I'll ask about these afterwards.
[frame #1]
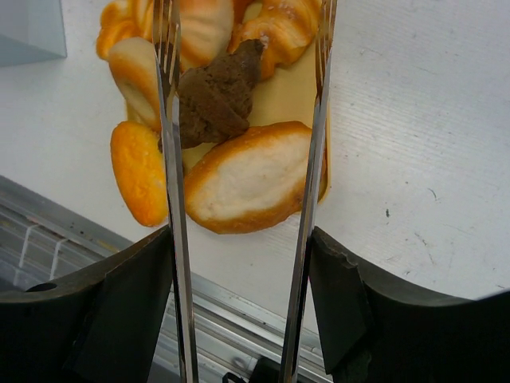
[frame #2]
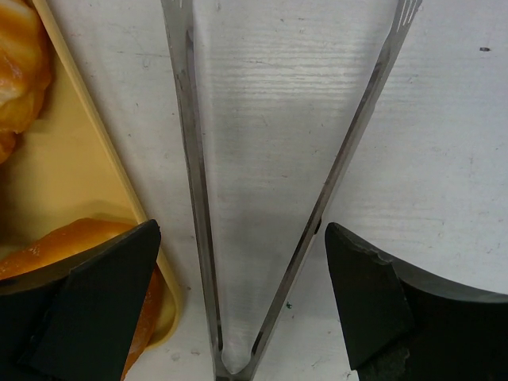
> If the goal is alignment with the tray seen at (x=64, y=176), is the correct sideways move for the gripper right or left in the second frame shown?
left
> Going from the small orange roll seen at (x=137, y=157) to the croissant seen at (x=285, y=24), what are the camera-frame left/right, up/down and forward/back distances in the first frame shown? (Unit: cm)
14.2cm right / 11.1cm up / 3.7cm back
